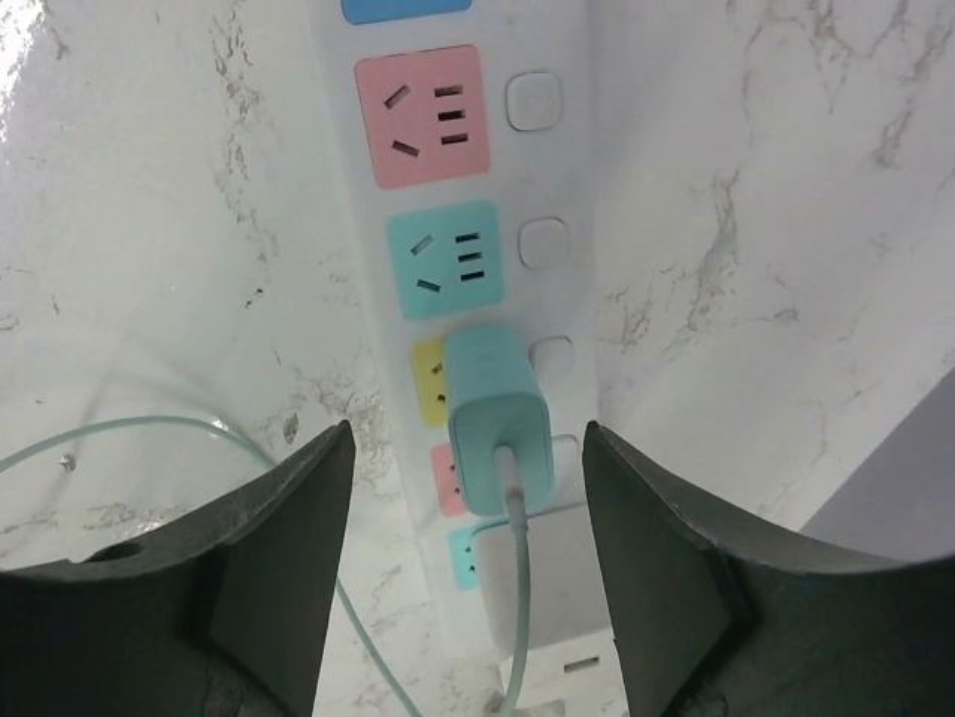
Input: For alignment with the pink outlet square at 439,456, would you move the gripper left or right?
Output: left
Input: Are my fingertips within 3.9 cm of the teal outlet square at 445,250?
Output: no
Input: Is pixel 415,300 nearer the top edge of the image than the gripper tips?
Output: yes
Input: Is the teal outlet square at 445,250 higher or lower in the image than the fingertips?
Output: higher
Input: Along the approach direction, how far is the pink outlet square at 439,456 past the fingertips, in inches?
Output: 1.9
